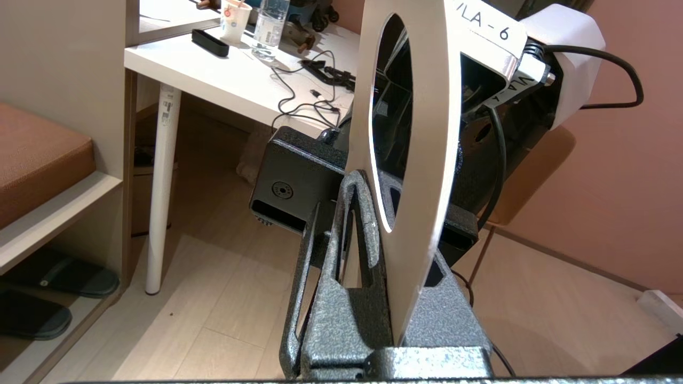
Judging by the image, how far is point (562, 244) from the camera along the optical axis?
2168 millimetres

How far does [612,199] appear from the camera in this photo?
194.6 centimetres

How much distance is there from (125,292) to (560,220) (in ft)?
7.34

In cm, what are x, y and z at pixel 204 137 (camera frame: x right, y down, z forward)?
(-67.6, -31.0, 173.8)

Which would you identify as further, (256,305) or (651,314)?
(651,314)

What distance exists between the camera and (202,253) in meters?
1.22

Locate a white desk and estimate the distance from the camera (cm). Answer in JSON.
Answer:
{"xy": [224, 75], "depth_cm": 66.8}

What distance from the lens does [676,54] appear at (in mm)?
1502

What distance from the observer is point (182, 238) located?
1229mm

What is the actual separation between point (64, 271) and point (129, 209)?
0.798 feet

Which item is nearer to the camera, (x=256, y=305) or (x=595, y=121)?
(x=256, y=305)

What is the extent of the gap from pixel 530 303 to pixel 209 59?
1825 mm

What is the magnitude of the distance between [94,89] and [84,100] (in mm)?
37

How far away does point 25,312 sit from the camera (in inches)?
31.07

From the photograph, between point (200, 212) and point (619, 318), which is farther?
point (619, 318)

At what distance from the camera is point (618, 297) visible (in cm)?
226.2

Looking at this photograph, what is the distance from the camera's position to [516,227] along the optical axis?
214.0 cm

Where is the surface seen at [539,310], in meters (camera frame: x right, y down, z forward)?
(1.027, 0.572, 1.751)
